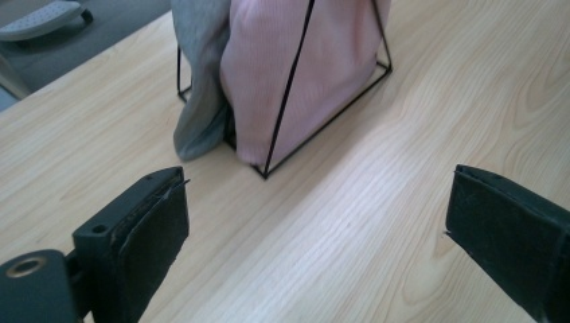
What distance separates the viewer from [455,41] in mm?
344

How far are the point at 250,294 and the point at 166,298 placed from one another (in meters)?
0.07

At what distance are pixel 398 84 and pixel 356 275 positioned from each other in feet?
0.68

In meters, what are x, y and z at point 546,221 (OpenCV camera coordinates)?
(0.057, 0.013, 0.063)

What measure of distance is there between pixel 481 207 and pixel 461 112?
9.85 inches

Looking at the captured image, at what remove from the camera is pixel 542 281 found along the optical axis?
6.5 centimetres

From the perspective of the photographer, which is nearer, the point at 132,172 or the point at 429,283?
the point at 429,283

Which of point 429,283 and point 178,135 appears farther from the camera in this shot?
point 178,135

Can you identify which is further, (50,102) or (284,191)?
(50,102)

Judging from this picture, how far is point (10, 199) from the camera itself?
0.953 feet

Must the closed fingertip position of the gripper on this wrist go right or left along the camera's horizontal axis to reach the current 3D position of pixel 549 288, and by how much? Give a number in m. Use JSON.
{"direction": "right", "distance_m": 0.048}

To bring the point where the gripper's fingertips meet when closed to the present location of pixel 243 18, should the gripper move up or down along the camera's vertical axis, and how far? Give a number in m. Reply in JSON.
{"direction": "up", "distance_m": 0.086}

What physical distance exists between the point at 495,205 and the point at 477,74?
301 millimetres

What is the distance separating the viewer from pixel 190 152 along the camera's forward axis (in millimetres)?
285

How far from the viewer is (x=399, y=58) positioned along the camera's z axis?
338mm

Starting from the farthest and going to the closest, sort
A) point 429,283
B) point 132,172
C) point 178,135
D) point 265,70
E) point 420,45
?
1. point 420,45
2. point 132,172
3. point 178,135
4. point 429,283
5. point 265,70

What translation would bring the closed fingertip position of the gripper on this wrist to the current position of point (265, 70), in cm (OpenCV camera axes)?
(-2.2, -6.5, 7.1)

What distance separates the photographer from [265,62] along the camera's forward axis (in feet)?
0.59

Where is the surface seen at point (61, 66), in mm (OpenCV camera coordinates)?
(-1039, -440, 1340)

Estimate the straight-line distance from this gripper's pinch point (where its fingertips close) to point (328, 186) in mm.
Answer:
153

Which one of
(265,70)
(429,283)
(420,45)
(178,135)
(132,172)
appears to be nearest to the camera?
(265,70)

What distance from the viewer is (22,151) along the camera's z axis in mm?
323

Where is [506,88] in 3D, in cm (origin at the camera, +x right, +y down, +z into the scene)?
(22.9, -7.6, 30.0)

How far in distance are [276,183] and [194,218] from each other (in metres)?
0.08

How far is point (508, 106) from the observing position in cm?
28.7

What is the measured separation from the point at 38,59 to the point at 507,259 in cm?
187.2

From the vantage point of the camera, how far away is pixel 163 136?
0.31 m
